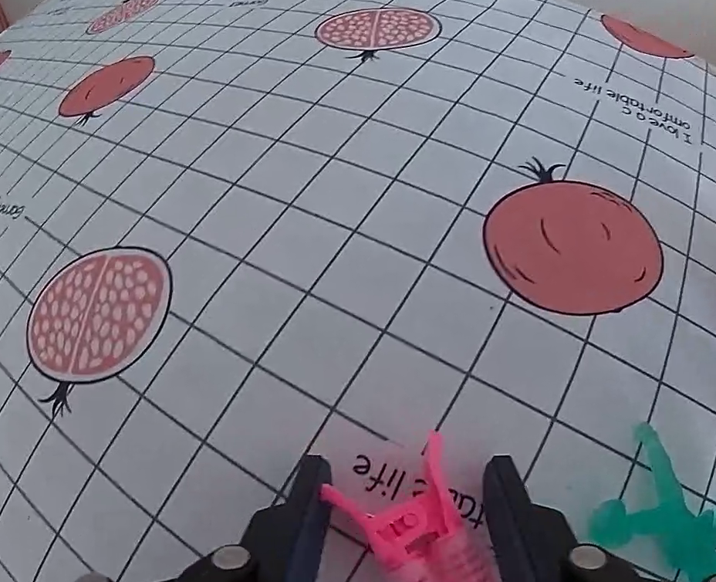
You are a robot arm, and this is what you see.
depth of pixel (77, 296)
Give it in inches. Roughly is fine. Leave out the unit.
7
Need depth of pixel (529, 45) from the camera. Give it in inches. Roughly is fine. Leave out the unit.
9
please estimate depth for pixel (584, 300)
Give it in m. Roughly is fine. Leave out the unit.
0.15
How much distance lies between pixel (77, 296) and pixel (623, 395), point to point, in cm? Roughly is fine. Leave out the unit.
20
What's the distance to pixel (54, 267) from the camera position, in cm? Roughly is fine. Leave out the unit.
18
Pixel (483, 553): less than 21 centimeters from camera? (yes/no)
yes
